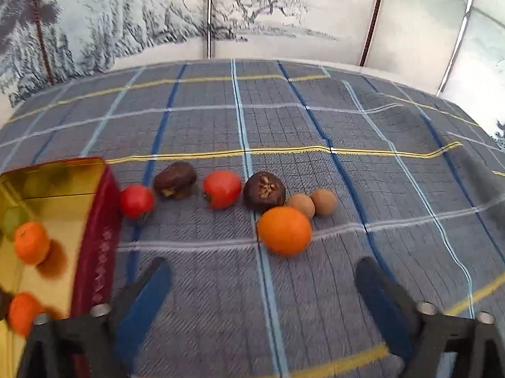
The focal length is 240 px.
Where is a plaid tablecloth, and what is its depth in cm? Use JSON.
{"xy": [382, 145], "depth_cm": 30.0}
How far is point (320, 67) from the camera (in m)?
0.50
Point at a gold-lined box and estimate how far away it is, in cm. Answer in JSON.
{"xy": [99, 239], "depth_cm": 13.8}
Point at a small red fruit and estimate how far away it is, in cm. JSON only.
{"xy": [137, 201], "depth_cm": 17.5}
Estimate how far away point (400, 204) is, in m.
0.23
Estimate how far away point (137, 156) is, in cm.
24.1
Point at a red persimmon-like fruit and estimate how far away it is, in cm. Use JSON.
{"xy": [222, 187], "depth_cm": 19.0}
